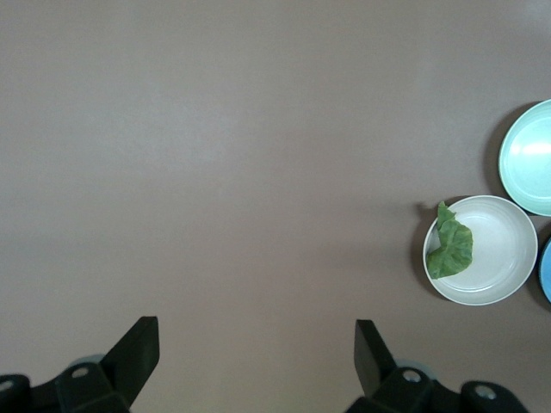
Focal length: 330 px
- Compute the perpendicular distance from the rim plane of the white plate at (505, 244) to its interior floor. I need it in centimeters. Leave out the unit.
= 1.8
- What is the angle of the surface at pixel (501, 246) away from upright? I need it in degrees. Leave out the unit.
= 86
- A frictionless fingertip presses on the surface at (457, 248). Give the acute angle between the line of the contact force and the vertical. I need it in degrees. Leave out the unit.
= 6
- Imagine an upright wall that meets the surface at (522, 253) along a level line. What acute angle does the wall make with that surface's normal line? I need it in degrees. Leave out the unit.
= 28
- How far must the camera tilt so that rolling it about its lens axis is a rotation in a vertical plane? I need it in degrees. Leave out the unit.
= 83
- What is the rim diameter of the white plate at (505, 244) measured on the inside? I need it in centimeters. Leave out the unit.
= 17.8
